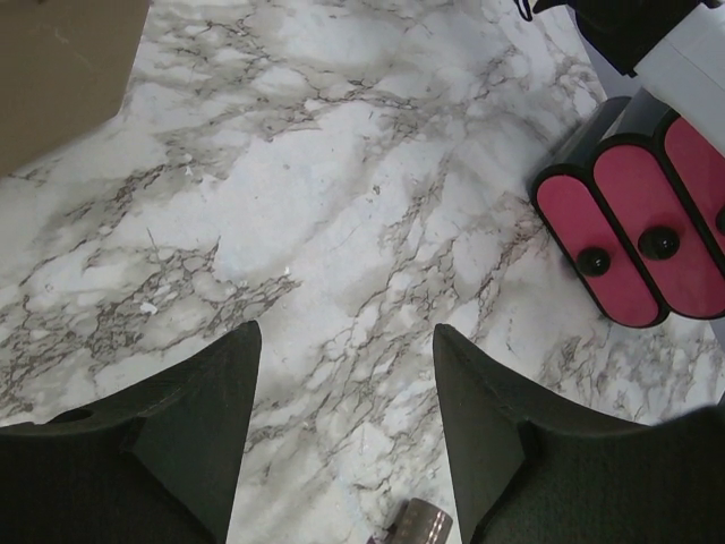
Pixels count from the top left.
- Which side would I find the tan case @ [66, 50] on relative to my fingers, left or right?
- Left.
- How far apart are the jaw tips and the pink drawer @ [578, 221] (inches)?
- 14.1 in.
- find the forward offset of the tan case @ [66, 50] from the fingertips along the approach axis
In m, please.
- 0.085 m.
